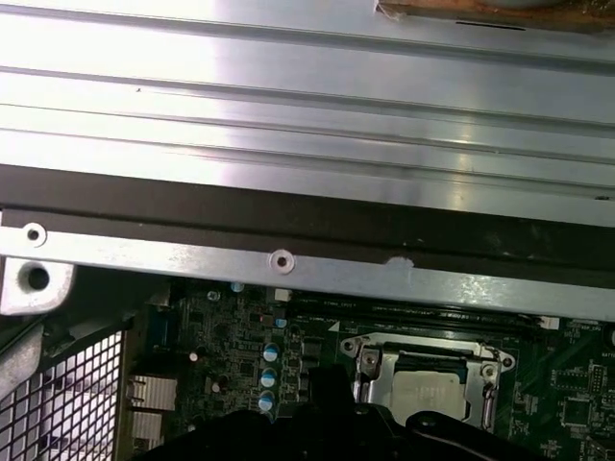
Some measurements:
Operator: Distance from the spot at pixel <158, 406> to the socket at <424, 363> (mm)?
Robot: roughly 147 mm
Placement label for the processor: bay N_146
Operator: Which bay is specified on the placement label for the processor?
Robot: Bay N_146
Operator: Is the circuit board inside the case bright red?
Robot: No, the circuit board is green.
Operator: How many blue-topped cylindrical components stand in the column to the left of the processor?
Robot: There are three blue-topped cylindrical components in that column.
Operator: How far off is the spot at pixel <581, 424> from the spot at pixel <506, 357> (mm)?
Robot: roughly 61 mm
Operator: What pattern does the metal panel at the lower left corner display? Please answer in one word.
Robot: Grid
